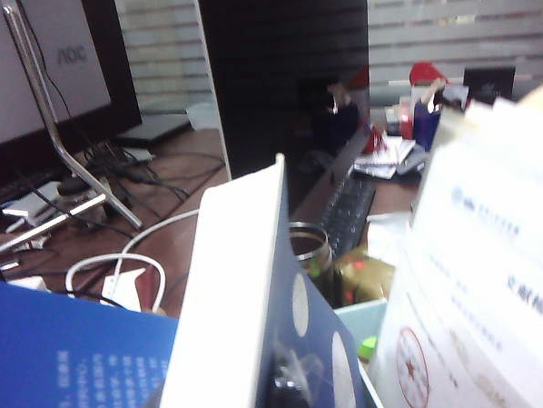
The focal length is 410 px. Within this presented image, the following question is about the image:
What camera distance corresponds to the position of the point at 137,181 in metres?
1.034

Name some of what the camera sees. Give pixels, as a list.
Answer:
- blue book [315, 349]

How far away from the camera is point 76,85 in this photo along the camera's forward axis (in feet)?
2.856

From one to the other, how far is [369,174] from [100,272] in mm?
593

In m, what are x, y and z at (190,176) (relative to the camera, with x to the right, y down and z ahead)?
(-0.209, -0.070, 1.063)

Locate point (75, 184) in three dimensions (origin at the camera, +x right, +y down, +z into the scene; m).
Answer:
(-0.402, -0.041, 0.857)

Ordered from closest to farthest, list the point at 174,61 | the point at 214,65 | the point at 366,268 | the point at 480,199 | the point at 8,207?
the point at 480,199
the point at 214,65
the point at 366,268
the point at 8,207
the point at 174,61

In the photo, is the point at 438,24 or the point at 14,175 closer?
the point at 14,175

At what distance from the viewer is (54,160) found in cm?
83.5

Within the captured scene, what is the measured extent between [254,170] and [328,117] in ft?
0.862

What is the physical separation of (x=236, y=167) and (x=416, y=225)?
20.4 cm

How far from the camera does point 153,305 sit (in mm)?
618

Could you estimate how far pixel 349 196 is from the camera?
83.2 cm

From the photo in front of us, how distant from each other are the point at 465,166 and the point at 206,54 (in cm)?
23.8

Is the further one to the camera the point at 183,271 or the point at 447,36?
the point at 447,36

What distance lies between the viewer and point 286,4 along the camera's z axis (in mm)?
480

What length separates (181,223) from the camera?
0.843 m

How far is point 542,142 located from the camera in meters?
0.180
